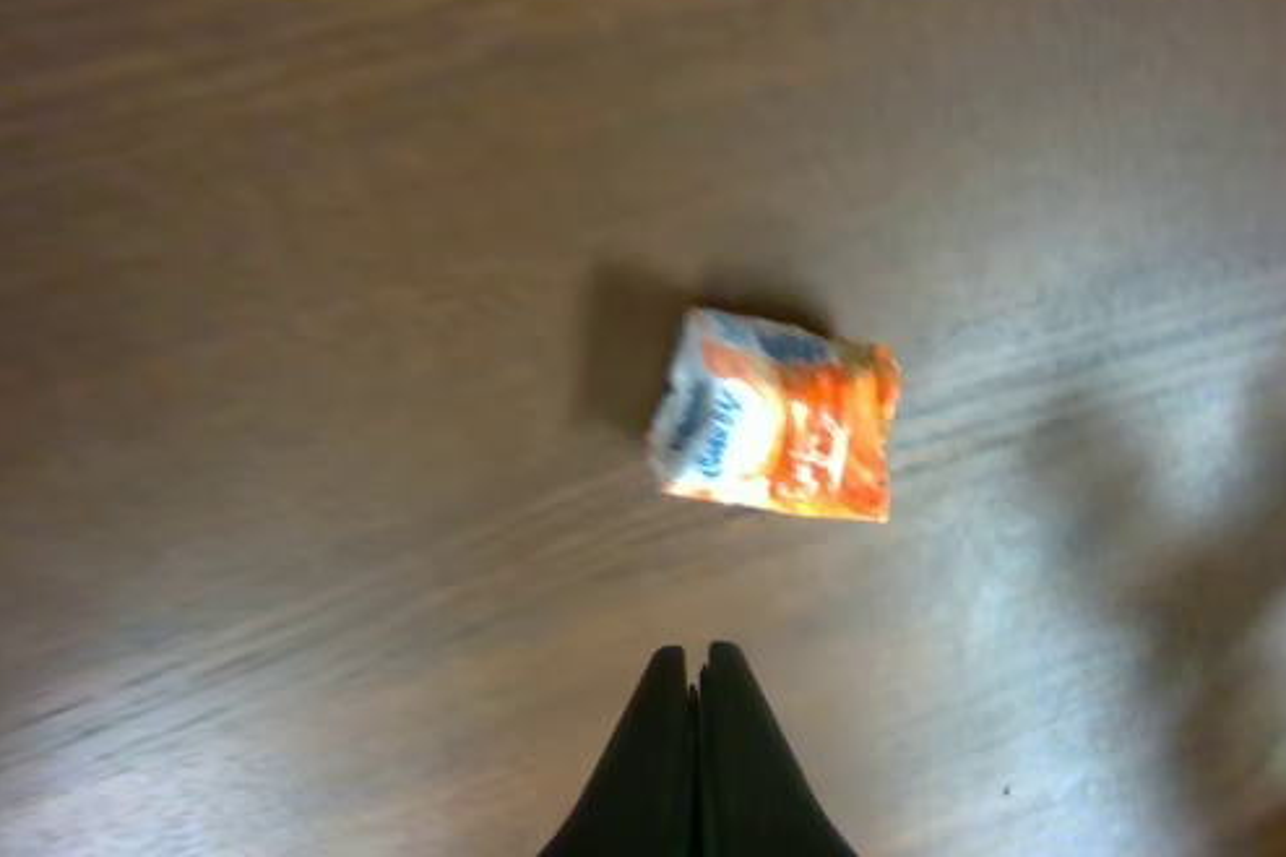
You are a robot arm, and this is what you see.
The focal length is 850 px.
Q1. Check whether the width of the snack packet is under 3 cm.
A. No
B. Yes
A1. A.

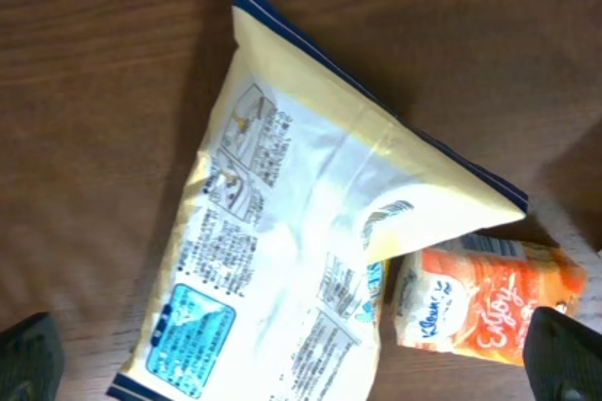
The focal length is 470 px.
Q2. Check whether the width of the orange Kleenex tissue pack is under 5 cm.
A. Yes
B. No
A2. B.

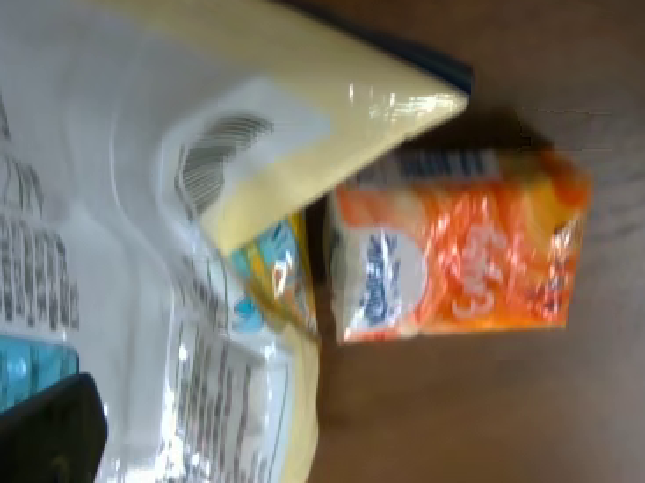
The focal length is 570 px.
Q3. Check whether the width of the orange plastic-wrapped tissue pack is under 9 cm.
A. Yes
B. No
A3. A.

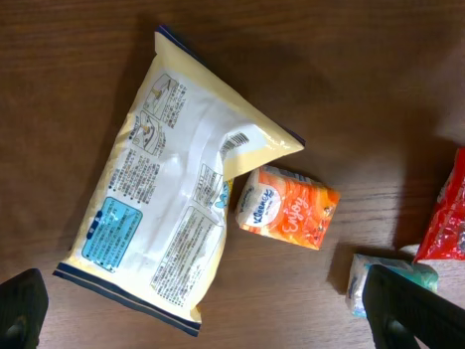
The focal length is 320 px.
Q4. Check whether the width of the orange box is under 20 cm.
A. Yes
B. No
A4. A.

